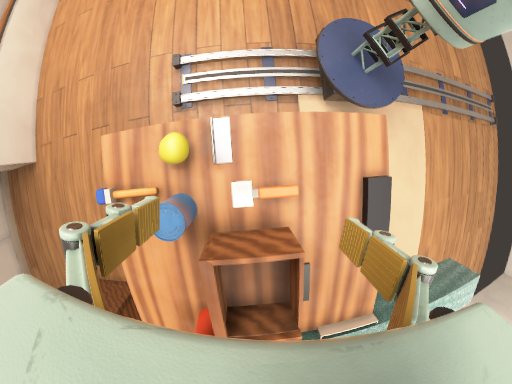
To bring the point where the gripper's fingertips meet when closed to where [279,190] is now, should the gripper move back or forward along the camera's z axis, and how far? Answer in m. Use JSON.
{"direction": "forward", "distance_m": 0.189}

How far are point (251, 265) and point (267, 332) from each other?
5.25 inches

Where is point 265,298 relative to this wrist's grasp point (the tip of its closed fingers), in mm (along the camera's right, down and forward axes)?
(23, 192, 222)

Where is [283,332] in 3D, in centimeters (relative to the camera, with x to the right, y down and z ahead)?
(4.9, 25.1, 33.4)

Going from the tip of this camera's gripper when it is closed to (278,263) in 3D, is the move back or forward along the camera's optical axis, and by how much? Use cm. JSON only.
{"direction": "forward", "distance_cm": 21.0}

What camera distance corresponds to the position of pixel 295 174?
39.8 cm

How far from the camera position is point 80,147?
1.047m

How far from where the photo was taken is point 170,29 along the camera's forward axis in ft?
3.191

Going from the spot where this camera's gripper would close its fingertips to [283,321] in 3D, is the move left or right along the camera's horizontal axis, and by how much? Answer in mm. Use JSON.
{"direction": "right", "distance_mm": 55}

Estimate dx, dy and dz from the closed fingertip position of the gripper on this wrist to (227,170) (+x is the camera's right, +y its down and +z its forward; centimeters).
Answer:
(-4.8, -6.9, 19.3)

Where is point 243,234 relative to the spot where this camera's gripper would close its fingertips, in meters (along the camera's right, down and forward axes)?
(-0.019, 0.046, 0.190)

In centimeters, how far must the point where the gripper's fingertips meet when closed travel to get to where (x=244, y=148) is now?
21.8

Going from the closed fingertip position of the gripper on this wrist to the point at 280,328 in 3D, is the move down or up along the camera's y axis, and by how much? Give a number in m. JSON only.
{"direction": "down", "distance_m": 0.218}

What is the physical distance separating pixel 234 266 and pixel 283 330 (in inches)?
6.08

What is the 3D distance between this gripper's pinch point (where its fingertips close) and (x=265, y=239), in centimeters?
16.7

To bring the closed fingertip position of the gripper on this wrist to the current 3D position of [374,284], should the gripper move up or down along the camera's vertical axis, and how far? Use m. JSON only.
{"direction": "down", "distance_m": 0.037}

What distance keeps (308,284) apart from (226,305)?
0.584 feet

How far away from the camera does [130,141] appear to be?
0.371 metres

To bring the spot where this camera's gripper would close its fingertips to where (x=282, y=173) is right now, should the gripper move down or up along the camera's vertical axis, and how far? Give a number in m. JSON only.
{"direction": "up", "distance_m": 0.064}

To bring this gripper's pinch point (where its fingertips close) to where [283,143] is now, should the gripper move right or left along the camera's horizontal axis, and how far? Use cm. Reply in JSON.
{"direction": "right", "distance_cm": 5.3}
